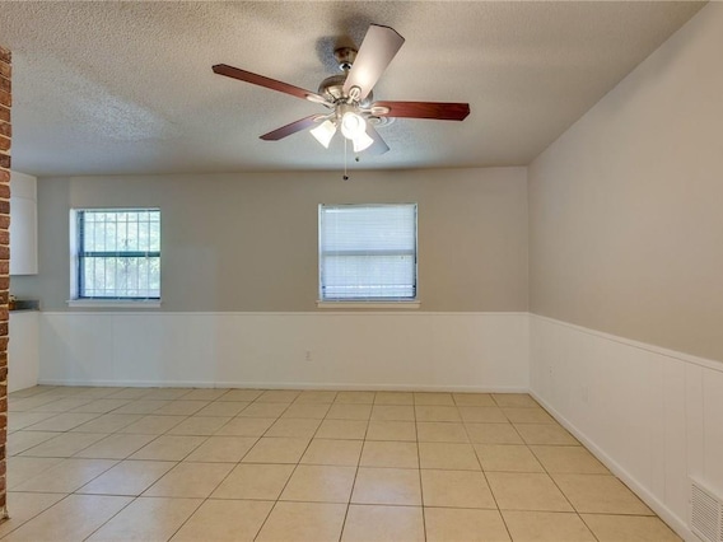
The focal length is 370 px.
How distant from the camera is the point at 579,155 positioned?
8.50 feet

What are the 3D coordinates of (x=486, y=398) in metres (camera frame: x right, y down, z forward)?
(1.26, 1.28, 3.63)

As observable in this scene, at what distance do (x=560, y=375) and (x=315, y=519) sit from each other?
2.22m

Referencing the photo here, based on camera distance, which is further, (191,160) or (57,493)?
(191,160)

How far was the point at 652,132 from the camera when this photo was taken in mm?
1820

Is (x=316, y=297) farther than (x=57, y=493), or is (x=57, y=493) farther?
(x=316, y=297)

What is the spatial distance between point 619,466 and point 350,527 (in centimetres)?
163

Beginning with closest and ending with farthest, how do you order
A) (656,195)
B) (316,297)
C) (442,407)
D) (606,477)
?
1. (656,195)
2. (606,477)
3. (442,407)
4. (316,297)

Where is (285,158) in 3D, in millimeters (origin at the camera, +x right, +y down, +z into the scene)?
(-714, -1076, 3545)

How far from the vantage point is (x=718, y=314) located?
4.72 feet

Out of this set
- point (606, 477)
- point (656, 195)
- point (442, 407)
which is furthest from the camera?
point (442, 407)

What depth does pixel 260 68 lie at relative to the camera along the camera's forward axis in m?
1.98

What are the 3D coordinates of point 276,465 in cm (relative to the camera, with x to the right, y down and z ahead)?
(-54, 126, 241)

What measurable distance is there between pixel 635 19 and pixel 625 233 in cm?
106

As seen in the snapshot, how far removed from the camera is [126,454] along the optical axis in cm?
262

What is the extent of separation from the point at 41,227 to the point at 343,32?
4455 mm

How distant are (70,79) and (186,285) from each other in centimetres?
236

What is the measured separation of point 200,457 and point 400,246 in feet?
8.52

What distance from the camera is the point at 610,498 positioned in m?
1.98

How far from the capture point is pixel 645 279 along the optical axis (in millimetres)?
1882

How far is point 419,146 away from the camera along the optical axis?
3187 millimetres

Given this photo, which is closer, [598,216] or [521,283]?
[598,216]

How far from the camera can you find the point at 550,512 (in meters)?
1.88
